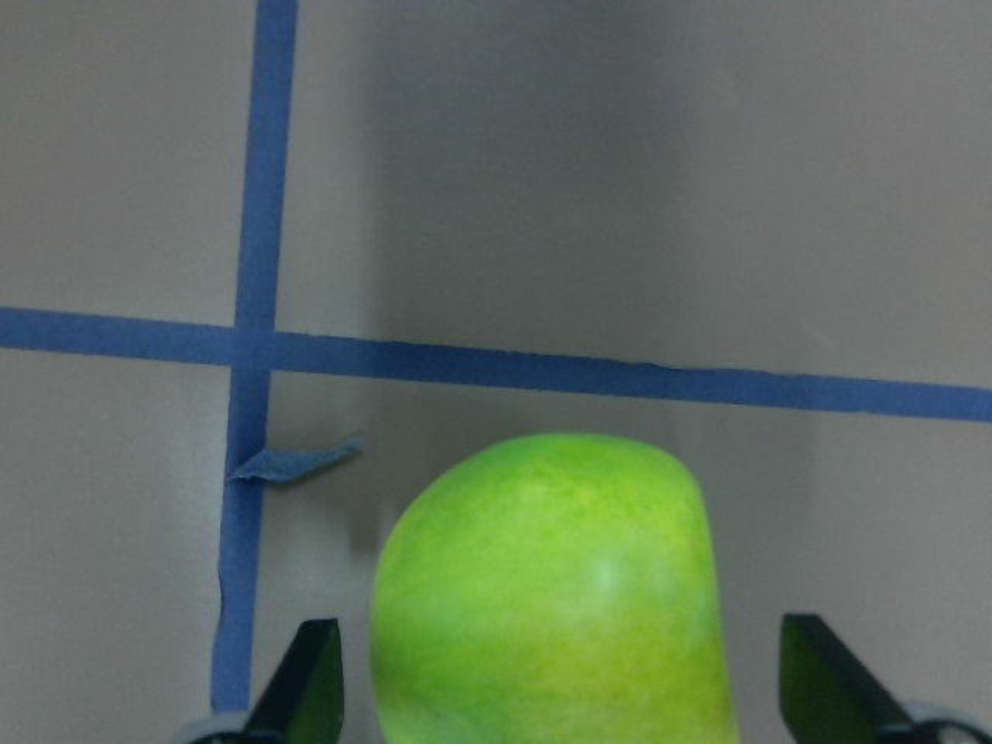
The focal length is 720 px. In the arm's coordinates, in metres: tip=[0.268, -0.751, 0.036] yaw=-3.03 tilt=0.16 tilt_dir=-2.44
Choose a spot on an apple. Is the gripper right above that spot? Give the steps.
Apple: at (552, 597)
Where the gripper would land: (555, 632)
Offset right in the picture: about -0.008 m
Offset up in the picture: about 0.020 m
Picture right, in the arm's axes = (cos(yaw), sin(yaw)) = (cos(-3.03), sin(-3.03)) = (-0.994, -0.111)
Picture up, in the arm's axes = (-sin(yaw), cos(yaw)) = (0.111, -0.994)
Move = offset right * picture right + offset up * picture up = -0.008 * (-0.994, -0.111) + 0.020 * (0.111, -0.994) = (0.010, -0.019) m
Goal = tip + move = (0.268, -0.751) + (0.010, -0.019) = (0.278, -0.770) m
Length of the move = sqrt(0.010^2 + (-0.019)^2) = 0.021 m
Lined up (within 0.02 m)? 0.021 >= 0.02, so no
